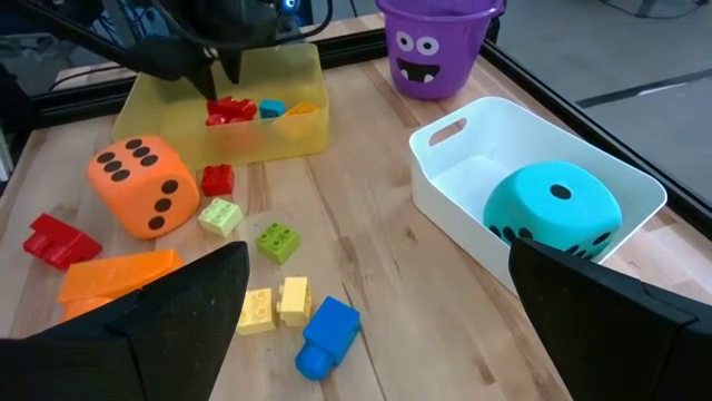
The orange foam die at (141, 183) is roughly 0.079 meters across.
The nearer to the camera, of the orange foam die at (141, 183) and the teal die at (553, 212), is the teal die.
